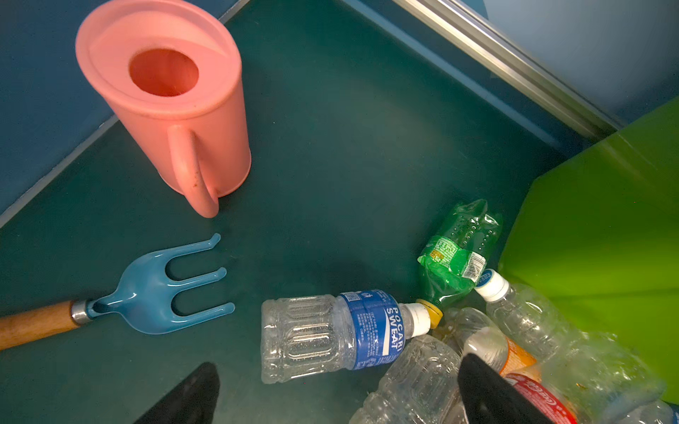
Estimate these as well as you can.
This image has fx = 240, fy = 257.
Q1. Would shoving the blue hand rake rightward bring it closer to the middle of the picture?
A1. Yes

Q2. In a list sorted by decreasing x-coordinate, would an object exactly at the image centre come after or before the blue hand rake?
A2. Before

